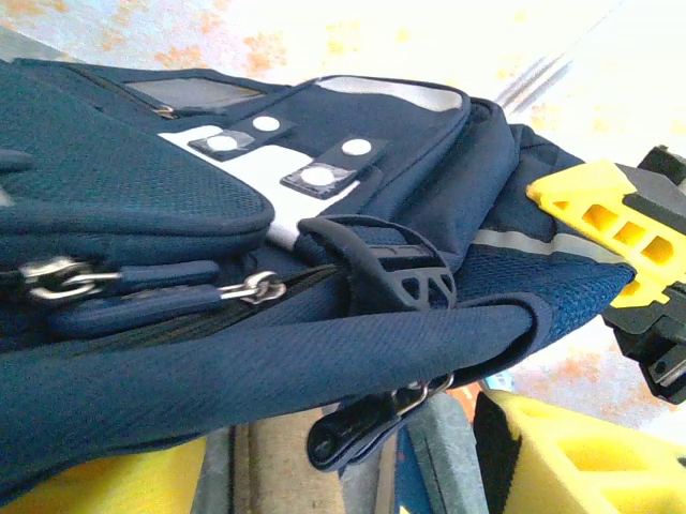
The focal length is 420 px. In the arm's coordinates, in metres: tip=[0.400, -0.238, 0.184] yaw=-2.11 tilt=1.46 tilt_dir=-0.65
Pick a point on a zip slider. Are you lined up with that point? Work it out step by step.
Zip slider: at (101, 316)
Where the gripper would land, going straight down: (343, 413)
Offset right in the image ≈ -0.052 m
Offset up in the image ≈ 0.004 m
Image right, in the arm's axes = (cos(yaw), sin(yaw)) = (cos(-2.11), sin(-2.11)) = (-0.513, -0.858)
Image up, in the arm's axes = (-sin(yaw), cos(yaw)) = (0.858, -0.513)
Move = offset right × image right + offset up × image up = -0.052 × (-0.513, -0.858) + 0.004 × (0.858, -0.513) = (0.030, 0.043) m
Target = tip + move = (0.400, -0.238) + (0.030, 0.043) = (0.430, -0.195) m
Distance to move = √(0.030² + 0.043²) = 0.052 m
Lined up (within 0.02 m)? 0.052 ≥ 0.02, so no
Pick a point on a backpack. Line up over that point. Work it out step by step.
Backpack: at (232, 251)
Where the gripper would land, going straight down: (343, 413)
Offset right in the image ≈ -0.034 m
Offset up in the image ≈ 0.039 m
Image right, in the arm's axes = (cos(yaw), sin(yaw)) = (cos(-2.11), sin(-2.11)) = (-0.513, -0.858)
Image up, in the arm's axes = (-sin(yaw), cos(yaw)) = (0.858, -0.513)
Move = offset right × image right + offset up × image up = -0.034 × (-0.513, -0.858) + 0.039 × (0.858, -0.513) = (0.051, 0.009) m
Target = tip + move = (0.400, -0.238) + (0.051, 0.009) = (0.451, -0.229) m
Distance to move = √(0.051² + 0.009²) = 0.052 m
Lined up to begin with (within 0.02 m)? 0.052 ≥ 0.02, so no
